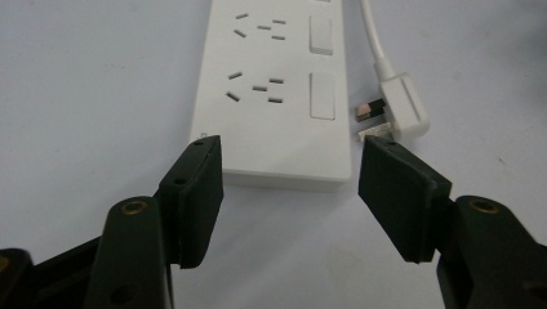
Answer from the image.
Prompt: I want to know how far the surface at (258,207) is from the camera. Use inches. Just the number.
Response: 6.2

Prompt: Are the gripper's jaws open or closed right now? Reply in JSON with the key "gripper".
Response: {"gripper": "open"}

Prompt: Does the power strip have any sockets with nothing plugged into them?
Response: Yes, it does

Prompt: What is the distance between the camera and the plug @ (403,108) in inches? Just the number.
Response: 6.0

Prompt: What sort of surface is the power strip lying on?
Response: A plain, pale surface

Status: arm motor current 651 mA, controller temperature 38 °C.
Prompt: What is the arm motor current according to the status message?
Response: 651 mA

